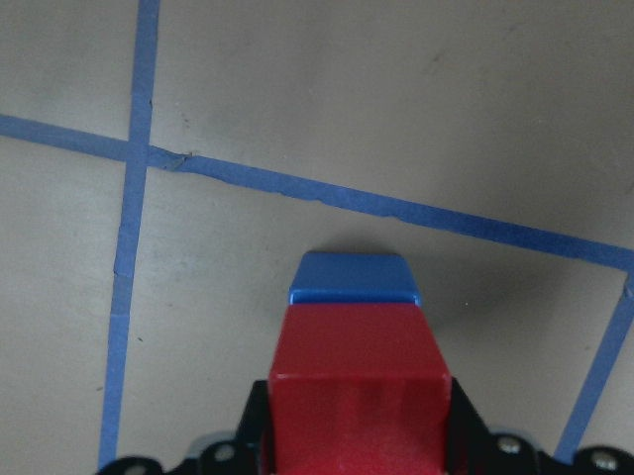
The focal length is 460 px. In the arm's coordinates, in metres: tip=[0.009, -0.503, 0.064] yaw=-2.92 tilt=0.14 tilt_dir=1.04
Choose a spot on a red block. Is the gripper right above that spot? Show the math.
Red block: pixel (360, 380)
Where the gripper would land: (353, 406)
Offset right in the picture: about 0.002 m
Offset up in the picture: about 0.022 m
Picture right, in the arm's axes = (cos(yaw), sin(yaw)) = (cos(-2.92), sin(-2.92)) = (-0.976, -0.220)
Picture up, in the arm's axes = (-sin(yaw), cos(yaw)) = (0.220, -0.976)
Move = offset right * picture right + offset up * picture up = 0.002 * (-0.976, -0.220) + 0.022 * (0.220, -0.976) = (0.003, -0.022) m
Target = tip + move = (0.009, -0.503) + (0.003, -0.022) = (0.012, -0.525) m
Length of the move = sqrt(0.003^2 + (-0.022)^2) = 0.022 m
Lined up (within 0.02 m)? 0.022 >= 0.02, so no
